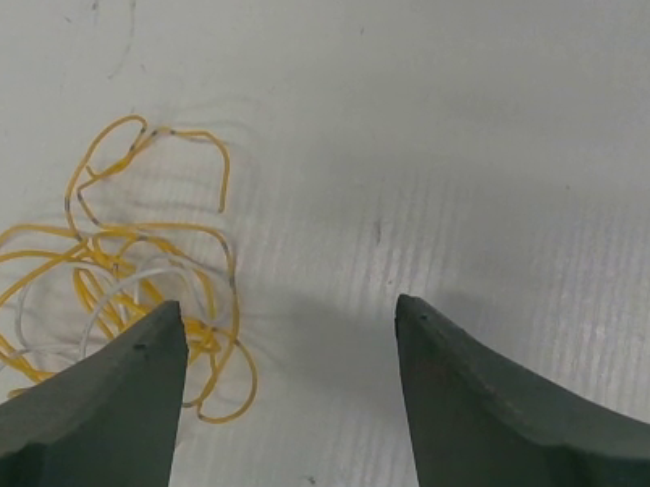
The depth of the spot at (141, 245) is 0.225 meters.
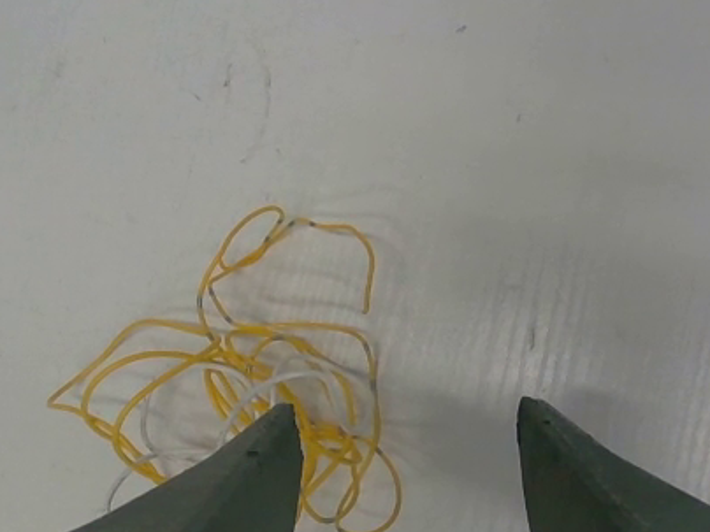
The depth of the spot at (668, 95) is 0.197 meters.
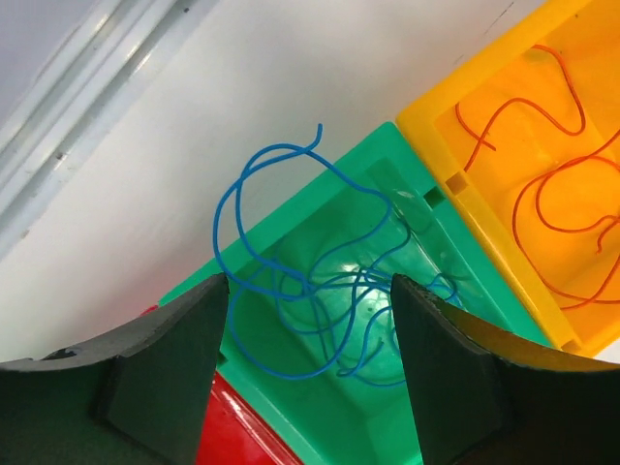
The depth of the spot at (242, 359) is 0.165 meters.
